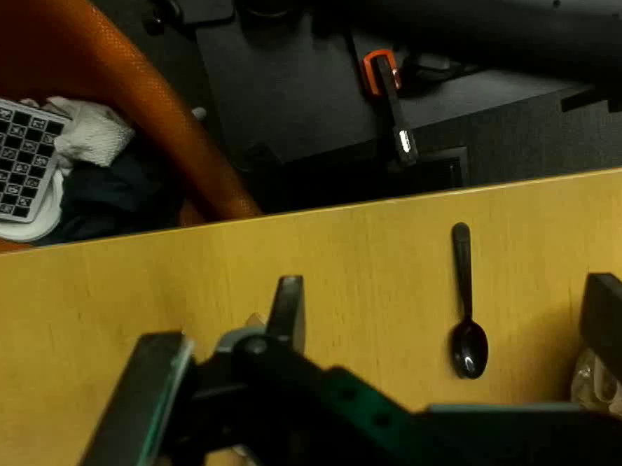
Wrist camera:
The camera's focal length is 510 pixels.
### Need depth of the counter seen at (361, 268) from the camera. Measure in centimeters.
around 52.1 centimeters

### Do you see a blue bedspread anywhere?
no

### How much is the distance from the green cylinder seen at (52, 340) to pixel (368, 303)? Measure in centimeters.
not in view

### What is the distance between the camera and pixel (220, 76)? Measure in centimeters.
around 50.9 centimeters

